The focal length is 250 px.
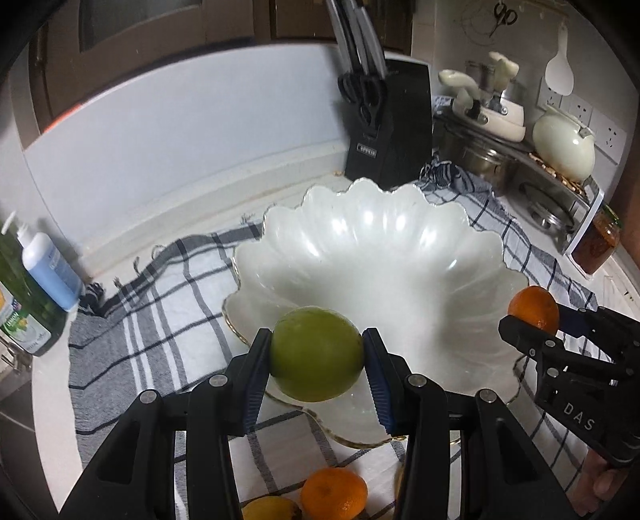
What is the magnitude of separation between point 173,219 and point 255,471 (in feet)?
1.138

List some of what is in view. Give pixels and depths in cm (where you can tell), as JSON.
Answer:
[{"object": "green fruit", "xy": [317, 354], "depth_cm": 9.2}, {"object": "yellow fruit", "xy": [270, 510]}]

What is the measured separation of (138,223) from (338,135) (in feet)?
1.238

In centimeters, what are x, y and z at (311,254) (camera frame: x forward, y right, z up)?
(27.9, -0.7, 2.0)

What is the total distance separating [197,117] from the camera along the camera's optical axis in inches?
10.25

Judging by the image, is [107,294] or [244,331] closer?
[244,331]

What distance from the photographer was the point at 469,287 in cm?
24.3

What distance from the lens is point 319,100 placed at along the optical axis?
0.339m

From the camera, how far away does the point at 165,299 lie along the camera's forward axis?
0.847 feet

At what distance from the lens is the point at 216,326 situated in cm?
23.8

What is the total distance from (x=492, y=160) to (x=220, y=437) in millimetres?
543

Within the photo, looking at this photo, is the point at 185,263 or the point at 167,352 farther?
the point at 185,263

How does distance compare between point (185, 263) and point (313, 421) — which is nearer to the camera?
point (313, 421)

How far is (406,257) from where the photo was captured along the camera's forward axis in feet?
0.943

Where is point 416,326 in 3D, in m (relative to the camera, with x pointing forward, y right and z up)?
(0.233, 0.101, -0.055)

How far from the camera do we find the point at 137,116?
0.675ft

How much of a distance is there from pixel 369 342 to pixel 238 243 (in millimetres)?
255

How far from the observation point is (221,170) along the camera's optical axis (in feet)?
1.115
